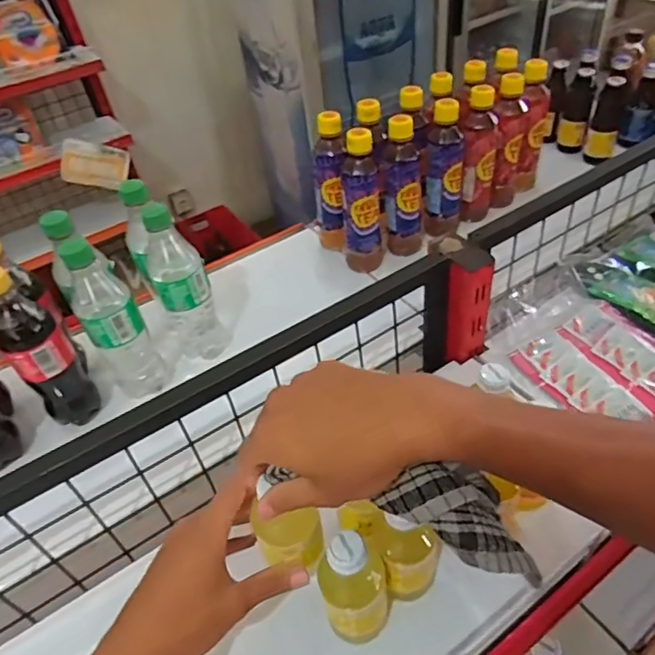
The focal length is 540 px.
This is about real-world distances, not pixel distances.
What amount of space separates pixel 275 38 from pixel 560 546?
1743mm

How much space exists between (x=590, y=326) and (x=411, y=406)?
1.510 ft

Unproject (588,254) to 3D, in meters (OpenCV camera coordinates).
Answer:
(0.367, -0.103, 0.752)

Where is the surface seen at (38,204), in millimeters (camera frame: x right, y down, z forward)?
(-1083, -461, 2047)

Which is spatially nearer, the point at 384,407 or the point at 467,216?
the point at 384,407

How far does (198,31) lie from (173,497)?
2.206 metres

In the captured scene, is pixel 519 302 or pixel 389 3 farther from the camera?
pixel 389 3

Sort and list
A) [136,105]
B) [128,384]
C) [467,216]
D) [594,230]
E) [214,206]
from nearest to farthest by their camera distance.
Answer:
[128,384], [594,230], [467,216], [136,105], [214,206]

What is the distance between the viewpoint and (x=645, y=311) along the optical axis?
0.651m

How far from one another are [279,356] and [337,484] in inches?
8.72

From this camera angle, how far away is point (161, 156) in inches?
100.20

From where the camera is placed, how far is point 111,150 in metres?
1.879

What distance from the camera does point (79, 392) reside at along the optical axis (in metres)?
0.636

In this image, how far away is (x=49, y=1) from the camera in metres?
1.750

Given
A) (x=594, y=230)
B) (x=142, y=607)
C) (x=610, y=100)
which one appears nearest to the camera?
(x=142, y=607)

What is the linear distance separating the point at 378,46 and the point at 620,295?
53.54 inches

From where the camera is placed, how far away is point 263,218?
8.783 feet

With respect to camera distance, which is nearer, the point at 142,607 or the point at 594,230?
the point at 142,607

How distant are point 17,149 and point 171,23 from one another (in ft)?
2.849

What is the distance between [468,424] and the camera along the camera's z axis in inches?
11.51

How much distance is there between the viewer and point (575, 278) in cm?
69.6

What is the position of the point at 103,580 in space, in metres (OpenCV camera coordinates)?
(-0.224, 0.253, 0.543)

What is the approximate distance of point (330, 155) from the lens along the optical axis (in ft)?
2.427
